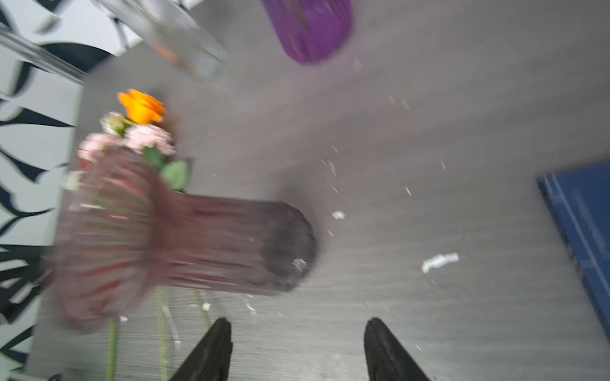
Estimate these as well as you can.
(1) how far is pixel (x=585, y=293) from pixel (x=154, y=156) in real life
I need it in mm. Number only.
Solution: 551
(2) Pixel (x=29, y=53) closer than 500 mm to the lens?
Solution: nope
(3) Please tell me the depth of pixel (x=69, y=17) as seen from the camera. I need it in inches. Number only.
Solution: 24
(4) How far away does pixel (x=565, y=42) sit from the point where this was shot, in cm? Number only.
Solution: 23
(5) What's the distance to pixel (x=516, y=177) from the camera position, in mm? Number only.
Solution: 231
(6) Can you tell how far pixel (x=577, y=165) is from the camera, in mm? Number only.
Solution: 214
